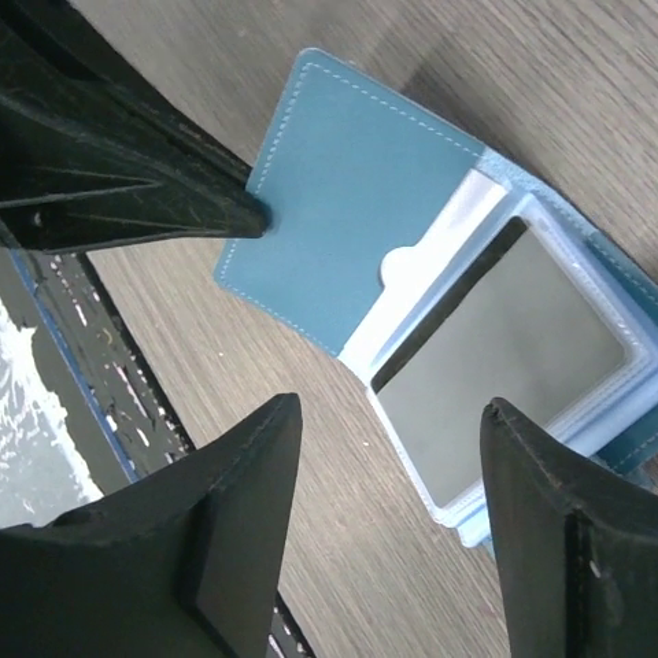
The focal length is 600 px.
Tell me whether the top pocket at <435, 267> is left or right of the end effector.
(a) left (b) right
b
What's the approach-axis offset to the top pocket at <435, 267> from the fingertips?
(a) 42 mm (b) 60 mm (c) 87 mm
b
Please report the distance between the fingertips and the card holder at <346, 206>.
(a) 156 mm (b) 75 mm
b
